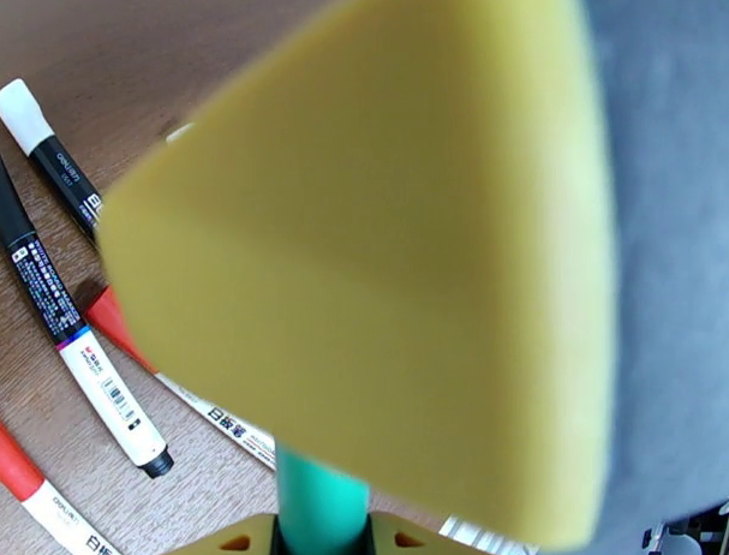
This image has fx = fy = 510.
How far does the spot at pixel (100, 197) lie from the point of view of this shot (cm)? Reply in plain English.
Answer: That's 18 cm.
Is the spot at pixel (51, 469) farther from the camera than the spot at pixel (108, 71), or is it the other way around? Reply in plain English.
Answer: It would be the spot at pixel (108, 71).
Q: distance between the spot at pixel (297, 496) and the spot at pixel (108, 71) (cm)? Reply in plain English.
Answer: ~21 cm
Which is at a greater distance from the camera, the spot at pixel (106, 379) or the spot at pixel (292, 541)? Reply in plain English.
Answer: The spot at pixel (106, 379), I'd say.
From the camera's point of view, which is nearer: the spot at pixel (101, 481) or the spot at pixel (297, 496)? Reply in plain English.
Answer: The spot at pixel (297, 496) is in front.
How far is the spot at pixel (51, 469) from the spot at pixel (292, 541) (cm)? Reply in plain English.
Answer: Roughly 14 cm.
